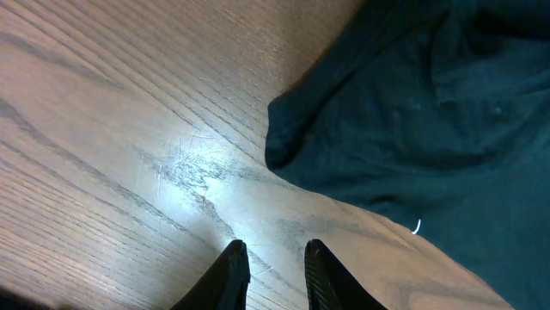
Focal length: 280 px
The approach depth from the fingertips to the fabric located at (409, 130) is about 5 inches.
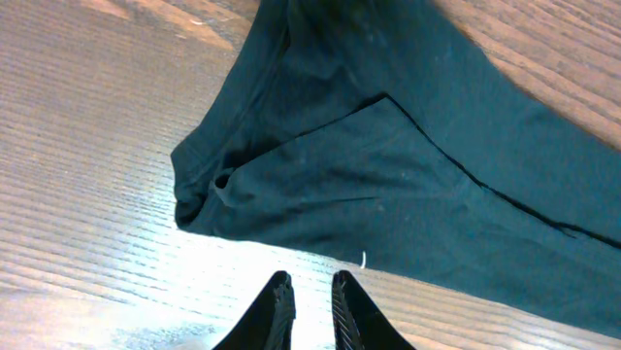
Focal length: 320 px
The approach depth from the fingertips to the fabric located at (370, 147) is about 5 inches.
